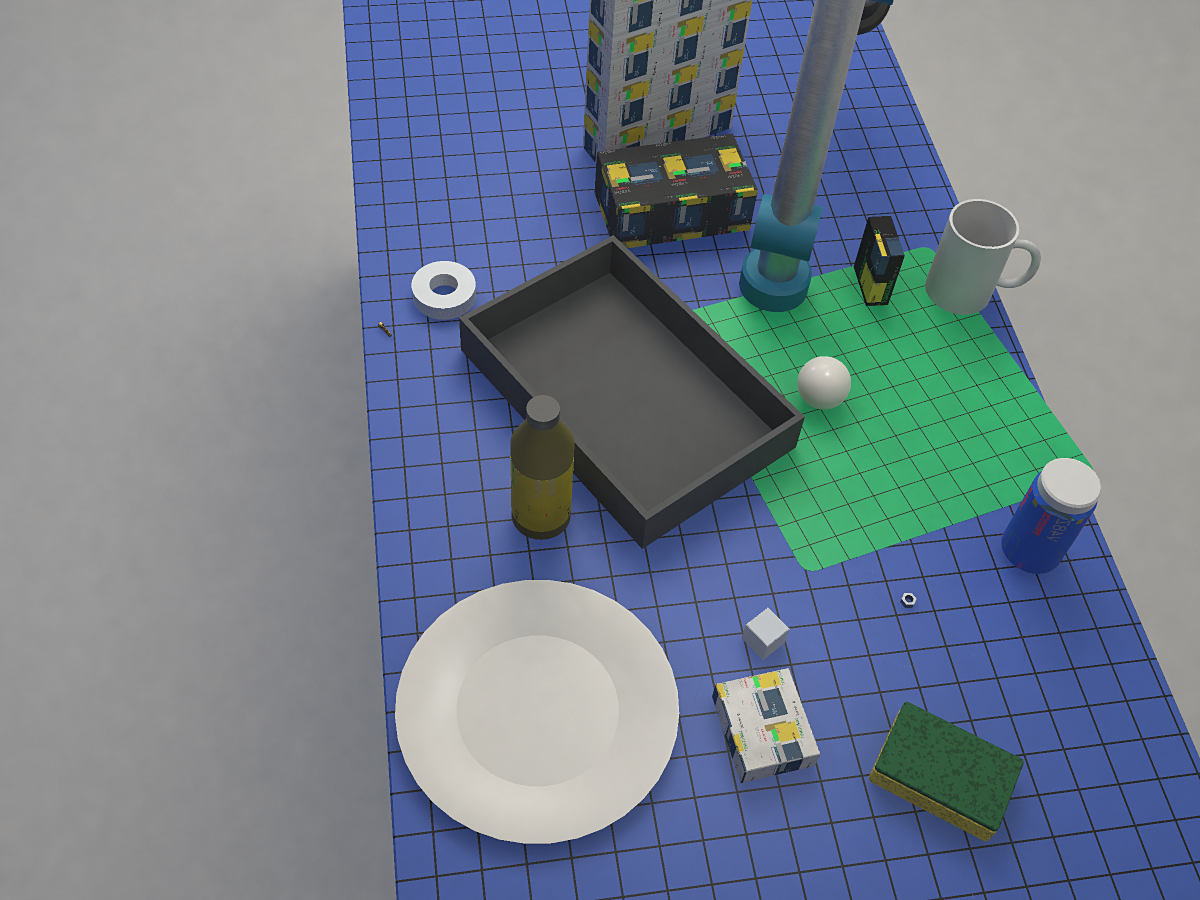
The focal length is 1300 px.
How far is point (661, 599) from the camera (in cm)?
126.0
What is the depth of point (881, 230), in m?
1.45
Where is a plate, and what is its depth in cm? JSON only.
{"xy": [537, 711], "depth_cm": 118.3}
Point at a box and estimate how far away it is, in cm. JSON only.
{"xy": [675, 190], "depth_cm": 149.3}
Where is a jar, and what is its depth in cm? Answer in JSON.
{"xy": [1051, 515], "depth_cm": 121.3}
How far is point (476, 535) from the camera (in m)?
1.29
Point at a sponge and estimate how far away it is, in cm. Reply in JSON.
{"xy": [947, 771], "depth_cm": 113.8}
